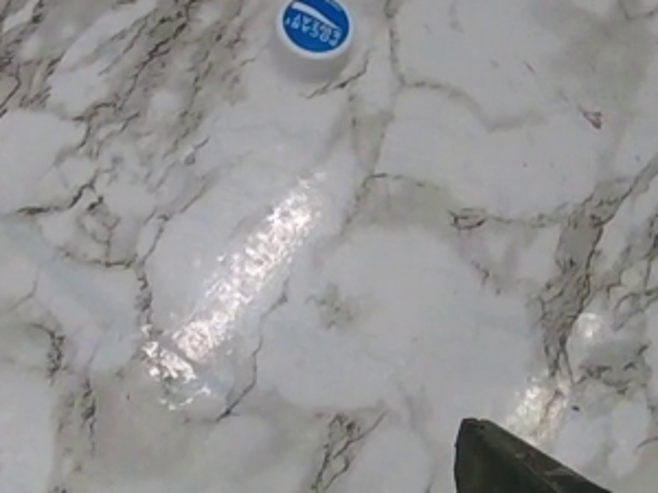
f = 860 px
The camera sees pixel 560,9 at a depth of 35.9 centimetres.
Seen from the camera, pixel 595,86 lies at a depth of 34.9 centimetres.
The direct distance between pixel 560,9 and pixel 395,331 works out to 15.3 centimetres.
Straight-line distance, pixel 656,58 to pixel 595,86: 3.1 centimetres.
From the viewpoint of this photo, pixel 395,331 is 29.7 centimetres away.
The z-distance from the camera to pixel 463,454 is 14.7 centimetres.
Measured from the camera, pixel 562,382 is 30.2 centimetres away.
